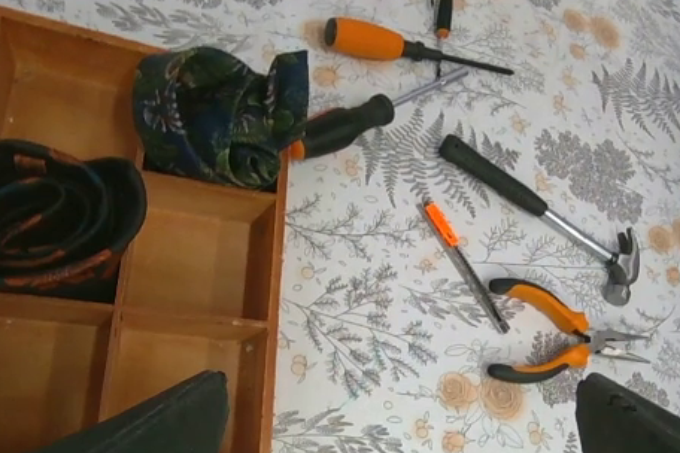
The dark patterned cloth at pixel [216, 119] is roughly 3.9 inches across.
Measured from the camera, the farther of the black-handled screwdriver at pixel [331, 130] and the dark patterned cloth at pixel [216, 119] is the black-handled screwdriver.
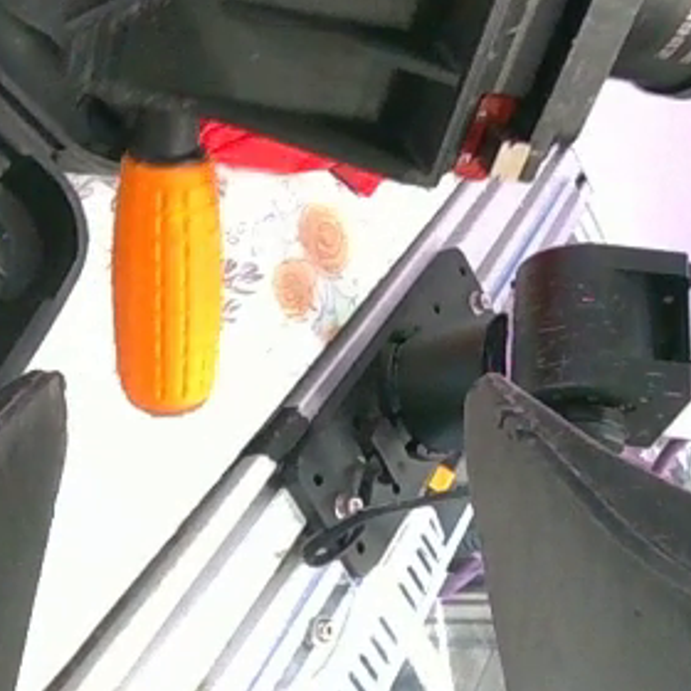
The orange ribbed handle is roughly 1.0 inches across.
